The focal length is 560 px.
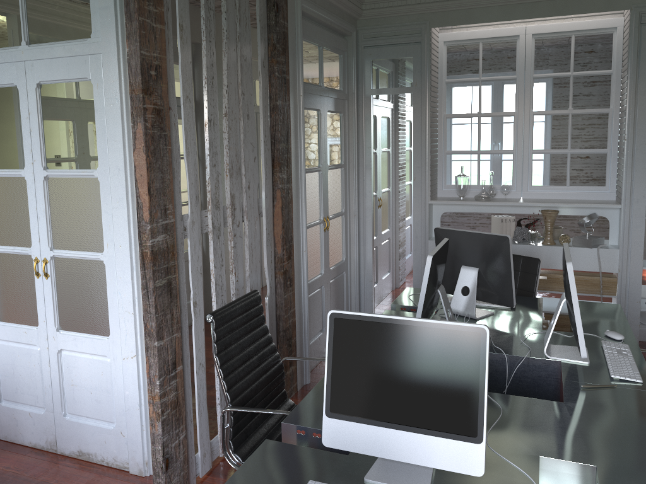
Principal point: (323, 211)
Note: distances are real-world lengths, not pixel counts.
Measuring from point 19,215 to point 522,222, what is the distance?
22.5ft

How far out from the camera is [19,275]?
313 centimetres

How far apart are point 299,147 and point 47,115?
1558 mm

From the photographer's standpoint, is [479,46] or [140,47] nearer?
[140,47]

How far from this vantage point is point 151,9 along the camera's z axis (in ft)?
7.75

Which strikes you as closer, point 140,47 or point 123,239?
point 140,47

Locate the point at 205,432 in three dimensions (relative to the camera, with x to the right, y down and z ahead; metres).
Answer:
(-0.61, 1.16, 2.92)

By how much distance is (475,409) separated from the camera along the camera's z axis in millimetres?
1559

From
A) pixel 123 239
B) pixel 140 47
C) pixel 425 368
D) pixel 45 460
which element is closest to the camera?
pixel 425 368

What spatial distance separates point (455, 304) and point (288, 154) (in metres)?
1.42

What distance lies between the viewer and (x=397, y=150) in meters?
6.40

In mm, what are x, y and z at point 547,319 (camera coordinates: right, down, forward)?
(1851, 895, 4609)

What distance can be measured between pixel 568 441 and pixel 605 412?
0.29 m

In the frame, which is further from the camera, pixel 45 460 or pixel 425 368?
pixel 45 460

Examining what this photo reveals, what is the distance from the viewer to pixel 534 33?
4.68 m

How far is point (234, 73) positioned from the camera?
3083mm

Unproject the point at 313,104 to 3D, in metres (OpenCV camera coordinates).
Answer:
(-0.07, -0.79, 4.15)

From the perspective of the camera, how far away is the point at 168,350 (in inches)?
99.8

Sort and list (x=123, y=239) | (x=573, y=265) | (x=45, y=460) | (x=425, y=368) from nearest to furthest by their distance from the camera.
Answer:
1. (x=425, y=368)
2. (x=123, y=239)
3. (x=45, y=460)
4. (x=573, y=265)

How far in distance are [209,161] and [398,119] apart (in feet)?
12.6

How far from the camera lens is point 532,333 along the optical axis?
2871 mm

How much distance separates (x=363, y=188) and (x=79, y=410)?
291cm

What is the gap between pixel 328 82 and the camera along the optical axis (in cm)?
446
